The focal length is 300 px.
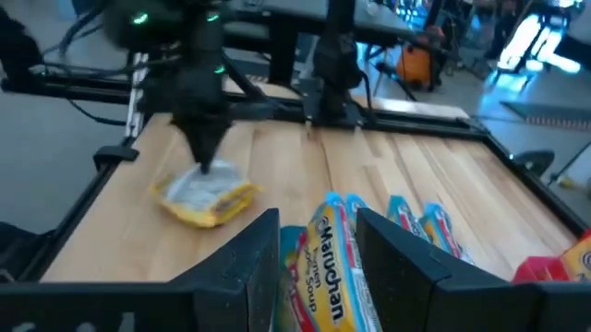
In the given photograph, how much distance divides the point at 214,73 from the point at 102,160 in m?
0.244

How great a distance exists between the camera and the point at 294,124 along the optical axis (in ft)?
2.034

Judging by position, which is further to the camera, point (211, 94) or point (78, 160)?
point (78, 160)

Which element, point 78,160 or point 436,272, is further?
point 78,160

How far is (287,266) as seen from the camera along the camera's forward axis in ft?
0.925

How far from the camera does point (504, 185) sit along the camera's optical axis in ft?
1.842

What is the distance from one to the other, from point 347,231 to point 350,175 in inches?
10.17

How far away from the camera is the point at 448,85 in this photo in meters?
3.377

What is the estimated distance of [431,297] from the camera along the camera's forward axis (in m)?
0.061

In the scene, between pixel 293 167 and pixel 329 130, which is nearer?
pixel 293 167

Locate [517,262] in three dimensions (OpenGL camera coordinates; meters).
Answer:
(0.311, -0.133, -0.414)

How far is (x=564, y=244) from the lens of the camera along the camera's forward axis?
457 millimetres

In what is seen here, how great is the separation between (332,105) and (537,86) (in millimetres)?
4579

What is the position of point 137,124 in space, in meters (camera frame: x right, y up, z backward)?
(-0.271, 0.073, -0.517)

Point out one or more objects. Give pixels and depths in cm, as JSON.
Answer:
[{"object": "packet", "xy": [205, 195], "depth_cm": 38.4}]

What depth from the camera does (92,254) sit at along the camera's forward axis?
0.322m

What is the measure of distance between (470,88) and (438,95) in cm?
64.7

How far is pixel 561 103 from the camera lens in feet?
11.342
